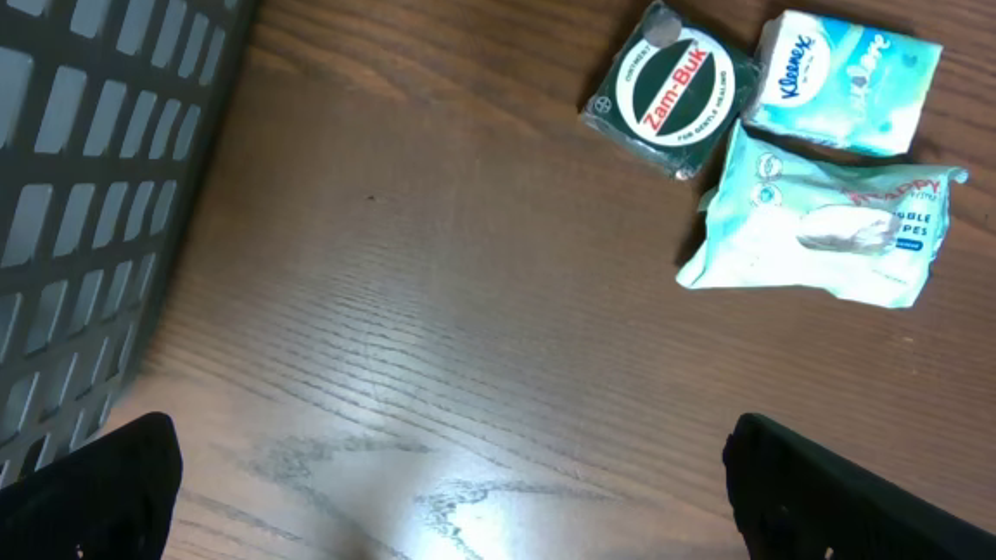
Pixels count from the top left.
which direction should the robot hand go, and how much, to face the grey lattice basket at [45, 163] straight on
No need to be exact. 118 mm left / 23 mm up
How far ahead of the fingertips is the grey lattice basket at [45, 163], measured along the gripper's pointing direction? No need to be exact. 88 mm
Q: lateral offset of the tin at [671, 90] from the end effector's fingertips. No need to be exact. 108 mm right
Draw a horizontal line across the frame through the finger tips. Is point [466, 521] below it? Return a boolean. True
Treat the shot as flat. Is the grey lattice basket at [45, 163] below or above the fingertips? Above
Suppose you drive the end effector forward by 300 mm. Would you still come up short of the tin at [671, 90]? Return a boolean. False
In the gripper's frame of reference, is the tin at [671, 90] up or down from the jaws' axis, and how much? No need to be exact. 23 mm up
